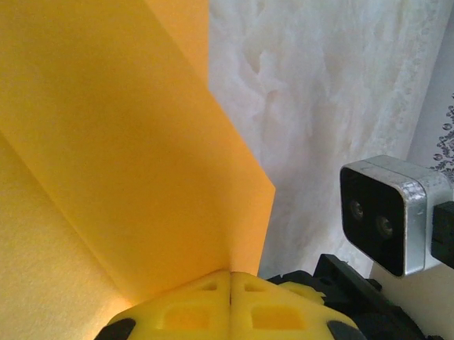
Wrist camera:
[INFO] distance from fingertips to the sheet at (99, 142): 58 millimeters.
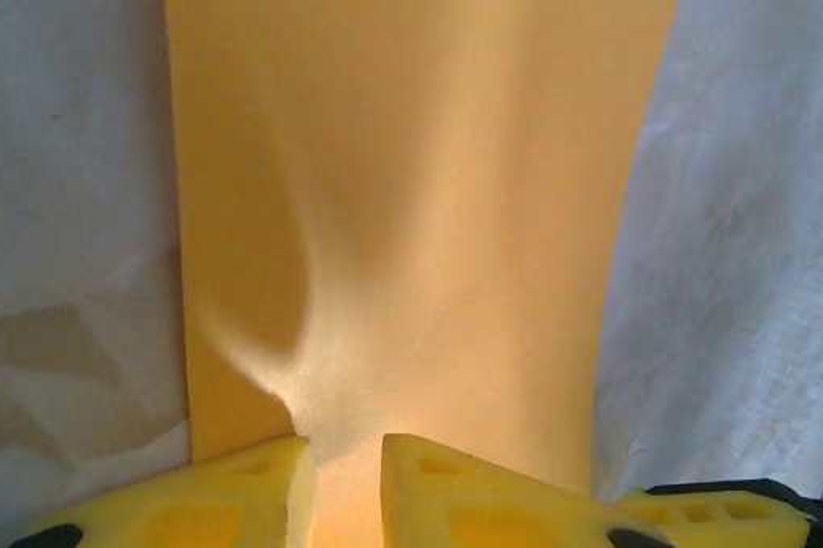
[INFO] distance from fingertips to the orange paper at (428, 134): 50 millimeters.
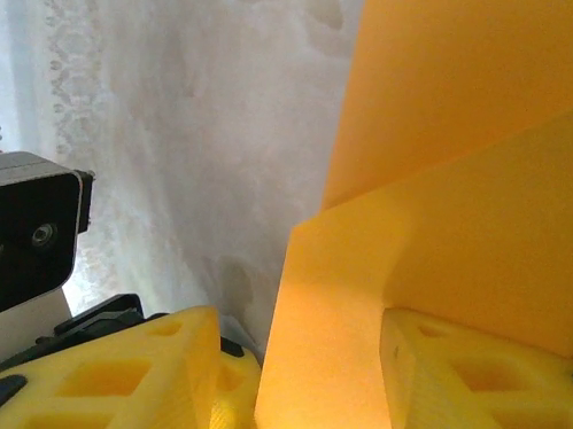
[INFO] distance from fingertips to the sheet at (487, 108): 56 millimeters.
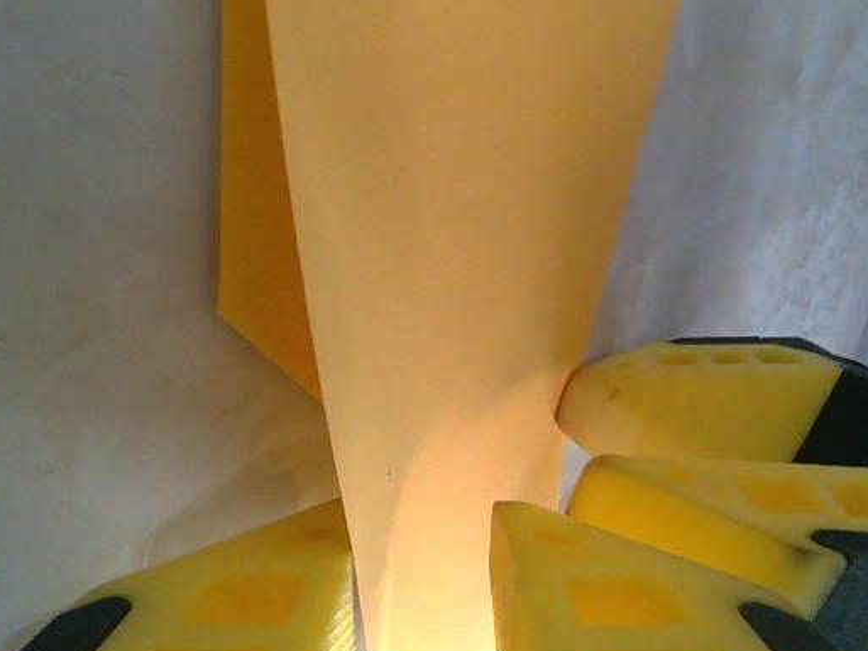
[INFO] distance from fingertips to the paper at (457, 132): 59 millimeters.
